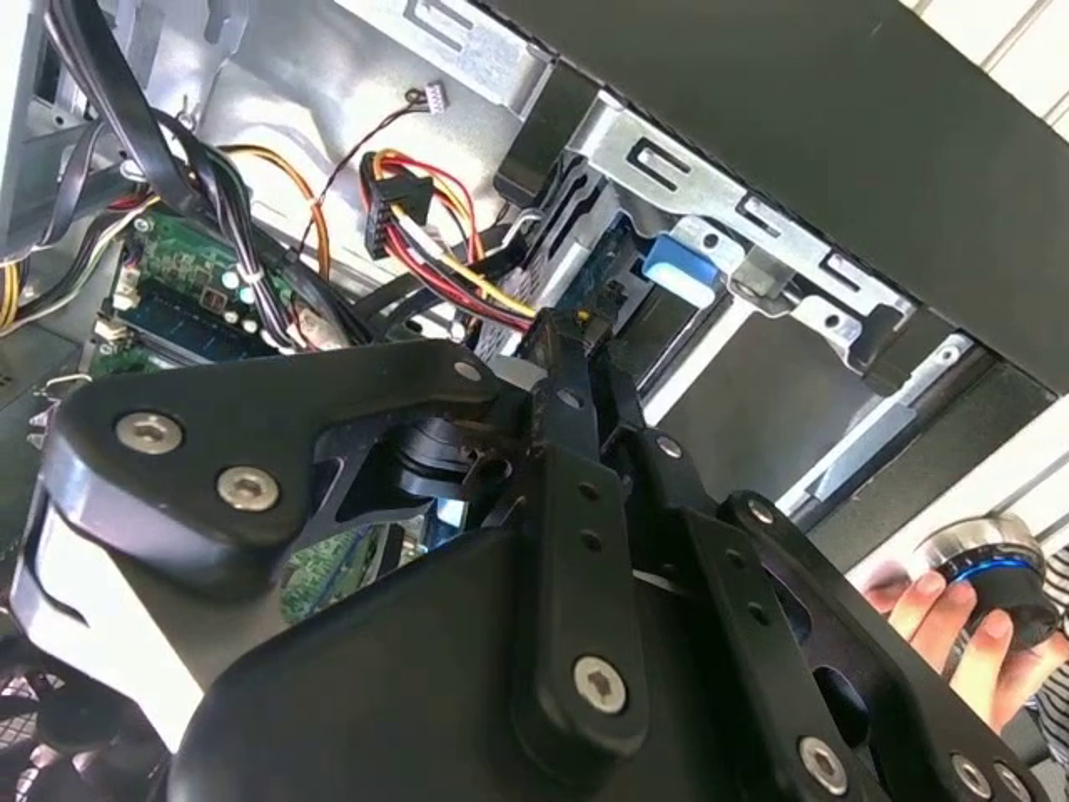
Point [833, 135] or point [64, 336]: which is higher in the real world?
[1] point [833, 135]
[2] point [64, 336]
1
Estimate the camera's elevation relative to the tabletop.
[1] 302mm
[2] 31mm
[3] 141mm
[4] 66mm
1
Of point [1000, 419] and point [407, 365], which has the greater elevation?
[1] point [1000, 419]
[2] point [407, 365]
2
